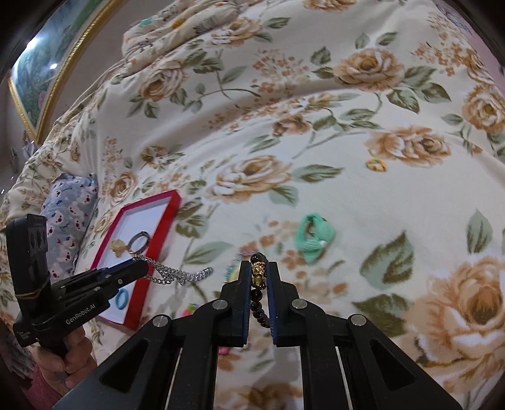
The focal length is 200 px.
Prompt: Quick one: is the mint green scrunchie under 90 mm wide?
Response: Yep

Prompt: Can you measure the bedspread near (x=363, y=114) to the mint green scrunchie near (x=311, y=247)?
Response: 314 mm

